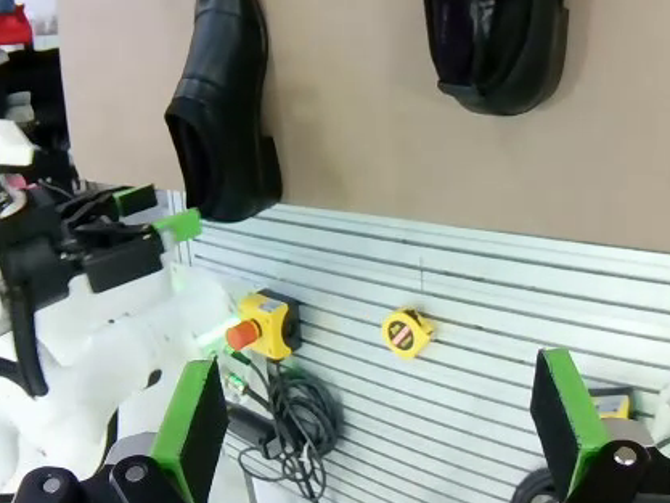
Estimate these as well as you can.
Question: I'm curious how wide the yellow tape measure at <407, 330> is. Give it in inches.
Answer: It measures about 2.2in.

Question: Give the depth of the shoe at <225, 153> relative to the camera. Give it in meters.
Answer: The depth is 0.527m.

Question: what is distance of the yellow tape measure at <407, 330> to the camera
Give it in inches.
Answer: That's 27.4in.

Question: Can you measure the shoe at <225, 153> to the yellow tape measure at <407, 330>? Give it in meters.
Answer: Roughly 0.318m.

